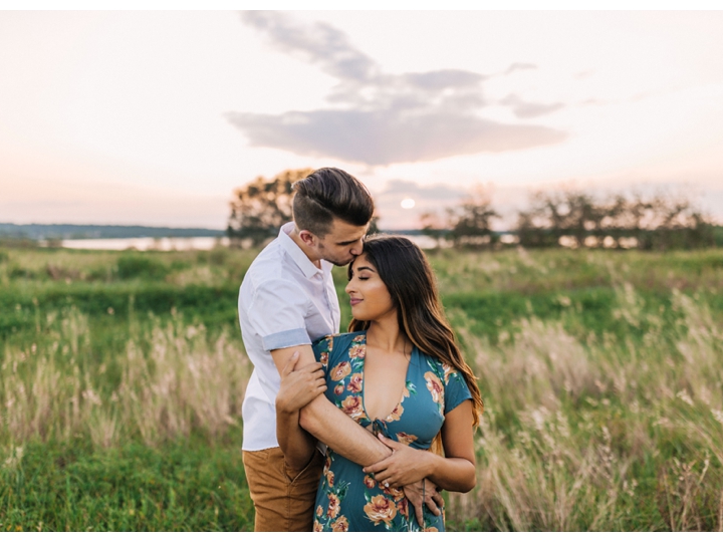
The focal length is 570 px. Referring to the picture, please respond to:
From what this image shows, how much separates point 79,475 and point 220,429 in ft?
3.64

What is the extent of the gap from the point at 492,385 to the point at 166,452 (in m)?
2.98

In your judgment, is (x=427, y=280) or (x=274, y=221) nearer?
(x=427, y=280)

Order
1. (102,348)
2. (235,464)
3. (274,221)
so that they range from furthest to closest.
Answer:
(274,221) → (102,348) → (235,464)

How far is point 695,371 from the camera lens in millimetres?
5356

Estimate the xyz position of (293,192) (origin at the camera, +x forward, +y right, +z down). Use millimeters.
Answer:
(2402, -285, -332)

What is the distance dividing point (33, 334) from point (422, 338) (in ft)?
22.5

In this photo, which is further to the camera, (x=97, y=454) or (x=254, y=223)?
(x=254, y=223)

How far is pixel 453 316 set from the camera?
893 cm

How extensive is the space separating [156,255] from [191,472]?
12.2m

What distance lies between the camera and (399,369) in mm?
2095

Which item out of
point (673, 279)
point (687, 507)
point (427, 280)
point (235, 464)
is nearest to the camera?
point (427, 280)

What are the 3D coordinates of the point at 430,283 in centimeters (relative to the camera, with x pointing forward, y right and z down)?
(212, 25, 5)

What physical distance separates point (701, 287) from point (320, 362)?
11.2 m

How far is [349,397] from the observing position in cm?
206

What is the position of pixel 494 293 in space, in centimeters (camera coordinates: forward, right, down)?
(1112, 258, 44)

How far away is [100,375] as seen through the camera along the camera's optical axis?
556 centimetres

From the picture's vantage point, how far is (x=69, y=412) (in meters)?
4.67

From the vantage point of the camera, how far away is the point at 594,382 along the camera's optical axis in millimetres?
5622

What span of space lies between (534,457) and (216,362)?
10.6 feet

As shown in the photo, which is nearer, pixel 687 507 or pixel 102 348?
pixel 687 507

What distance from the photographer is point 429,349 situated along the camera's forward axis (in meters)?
2.10

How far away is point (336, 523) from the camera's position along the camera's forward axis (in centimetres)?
210
